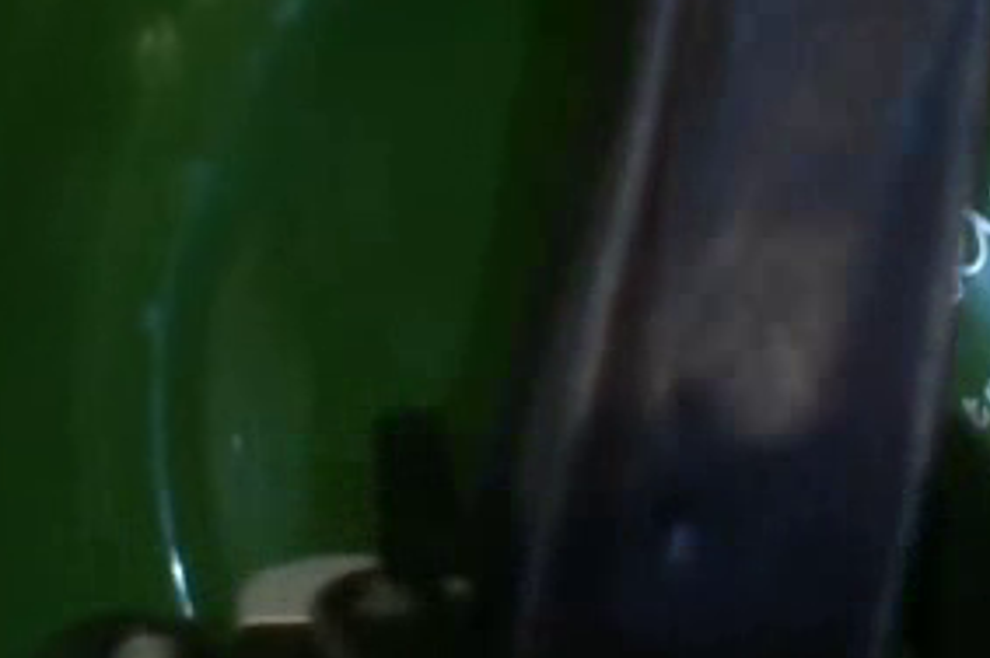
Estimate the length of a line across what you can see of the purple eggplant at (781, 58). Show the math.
Physical span ≈ 2.9 cm
Endpoints: (639, 35), (988, 92)
Apparent span = √((988 - 639)² + (92 - 35)²) = 354 px
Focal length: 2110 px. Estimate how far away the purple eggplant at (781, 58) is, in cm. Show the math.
Depth = focal length · physical span / apparent span = 2110 · 2.9 / 354 = 17.3 cm
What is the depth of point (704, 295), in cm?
17.4
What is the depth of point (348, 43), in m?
0.235
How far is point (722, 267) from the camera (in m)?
0.174
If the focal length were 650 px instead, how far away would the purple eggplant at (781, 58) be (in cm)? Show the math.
Depth = focal length · physical span / apparent span = 650 · 2.9 / 354 = 5.3 cm
